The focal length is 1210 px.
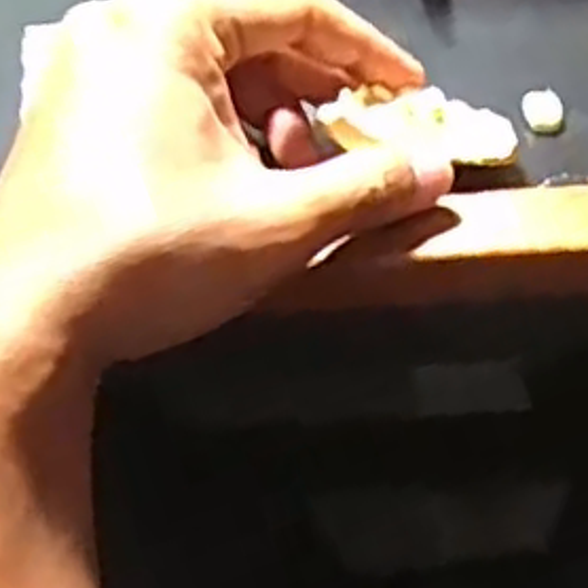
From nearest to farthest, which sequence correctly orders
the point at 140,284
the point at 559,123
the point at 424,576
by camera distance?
the point at 140,284, the point at 559,123, the point at 424,576

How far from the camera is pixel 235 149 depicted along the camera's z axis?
0.996 ft

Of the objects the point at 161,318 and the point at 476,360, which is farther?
the point at 476,360

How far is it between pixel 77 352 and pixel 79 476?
33 mm

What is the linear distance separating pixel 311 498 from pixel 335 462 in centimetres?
2.0

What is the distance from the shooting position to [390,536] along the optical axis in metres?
0.58

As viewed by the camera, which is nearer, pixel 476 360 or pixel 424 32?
pixel 424 32

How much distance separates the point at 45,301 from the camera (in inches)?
11.00

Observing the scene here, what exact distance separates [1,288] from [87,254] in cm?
2.2

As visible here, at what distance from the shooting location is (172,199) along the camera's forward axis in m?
0.29

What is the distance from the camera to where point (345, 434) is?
578mm

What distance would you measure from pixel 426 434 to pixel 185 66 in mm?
327

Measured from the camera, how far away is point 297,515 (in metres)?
0.57

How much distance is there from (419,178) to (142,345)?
9.0 cm

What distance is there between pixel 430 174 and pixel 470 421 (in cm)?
27.5

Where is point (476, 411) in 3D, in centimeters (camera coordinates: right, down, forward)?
(8.8, 5.6, 58.8)

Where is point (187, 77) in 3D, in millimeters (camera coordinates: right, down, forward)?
(-26, -53, 296)

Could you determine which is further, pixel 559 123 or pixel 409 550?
pixel 409 550

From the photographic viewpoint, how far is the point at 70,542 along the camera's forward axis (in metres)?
0.29

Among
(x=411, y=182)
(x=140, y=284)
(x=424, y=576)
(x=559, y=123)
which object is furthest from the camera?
(x=424, y=576)

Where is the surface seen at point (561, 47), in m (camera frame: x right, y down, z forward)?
(0.088, -0.080, 0.389)

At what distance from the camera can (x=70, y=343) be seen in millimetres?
284

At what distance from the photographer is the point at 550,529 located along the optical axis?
581 millimetres
